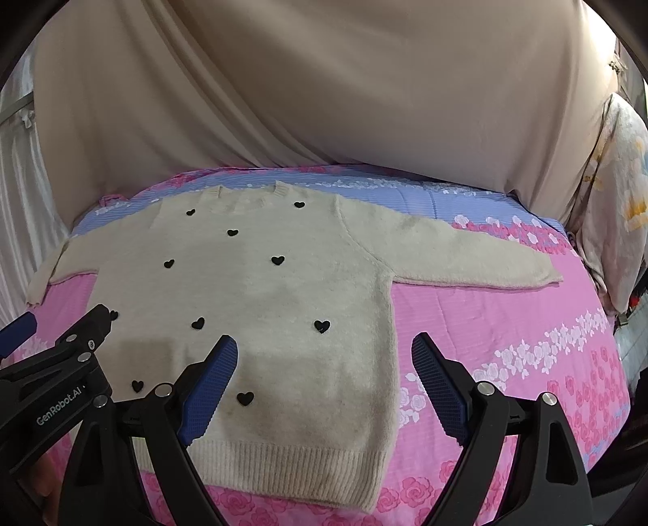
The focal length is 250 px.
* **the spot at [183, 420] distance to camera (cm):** 5.9
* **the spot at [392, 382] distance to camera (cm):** 25.6
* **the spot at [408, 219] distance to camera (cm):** 46.4
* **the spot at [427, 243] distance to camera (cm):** 42.3
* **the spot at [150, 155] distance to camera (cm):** 49.0
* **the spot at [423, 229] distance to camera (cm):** 44.3
